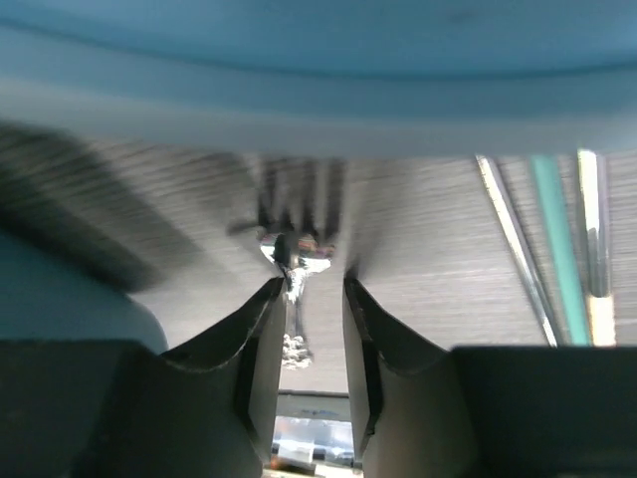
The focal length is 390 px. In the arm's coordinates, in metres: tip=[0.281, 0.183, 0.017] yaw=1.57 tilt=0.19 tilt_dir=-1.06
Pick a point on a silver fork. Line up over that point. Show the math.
Silver fork: at (297, 248)
Spot straight below the gripper: (313, 280)
Gap right in the image ≈ -0.004 m
Gap up in the image ≈ 0.029 m
Image right, in the arm's axes = (cos(yaw), sin(yaw)) = (cos(1.57), sin(1.57)) = (0.001, 1.000)
Image up, in the arm's axes = (-sin(yaw), cos(yaw)) = (-1.000, 0.001)
Move = gap right × image right + gap up × image up = -0.004 × (0.001, 1.000) + 0.029 × (-1.000, 0.001) = (-0.029, -0.004) m
Target = tip + move = (0.281, 0.183) + (-0.029, -0.004) = (0.252, 0.179) m
Distance to move = √((-0.029)² + (-0.004)²) = 0.029 m
Lined up already (within 0.02 m)? 0.029 ≥ 0.02, so no
